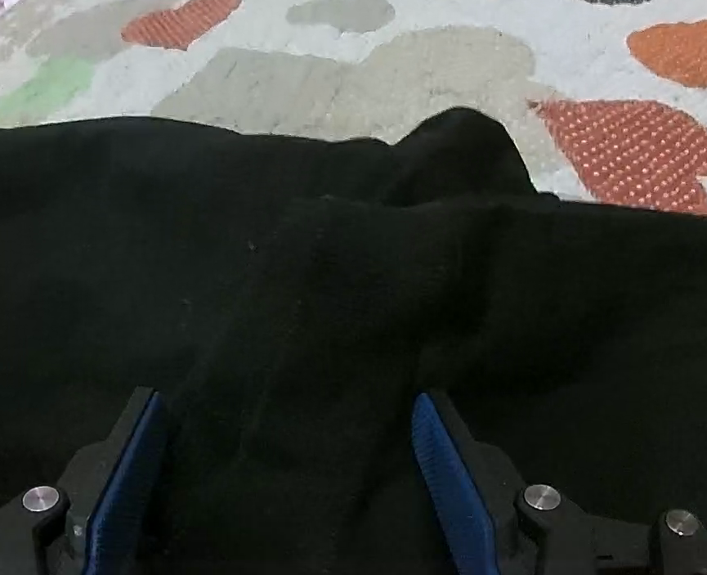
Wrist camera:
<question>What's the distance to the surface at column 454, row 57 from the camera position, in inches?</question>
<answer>The depth is 9.3 in.</answer>
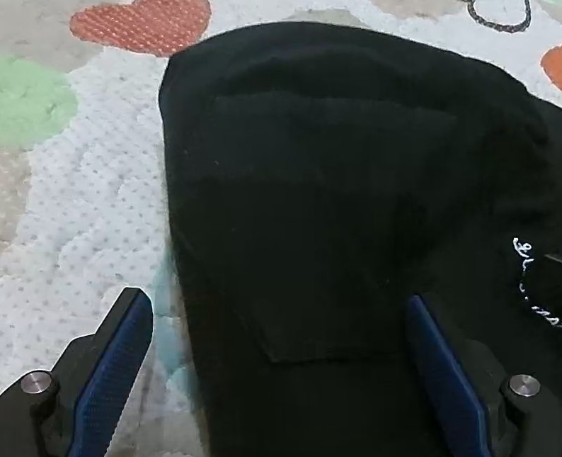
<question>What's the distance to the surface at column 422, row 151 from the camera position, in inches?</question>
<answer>The depth is 5.4 in.</answer>
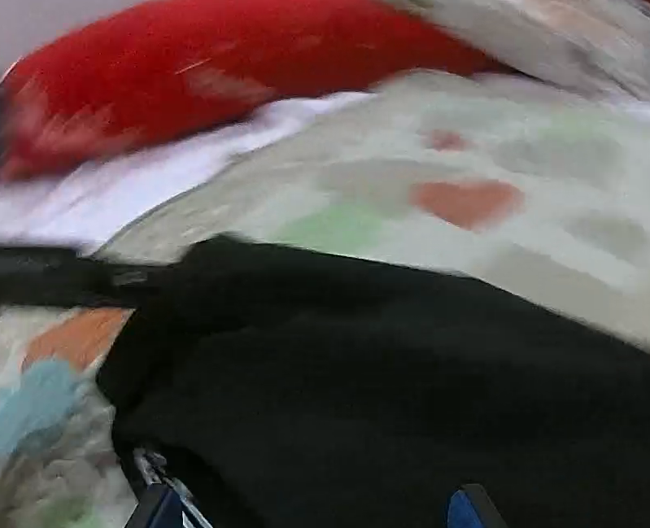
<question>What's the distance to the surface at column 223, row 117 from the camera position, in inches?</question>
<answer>The depth is 30.4 in.</answer>
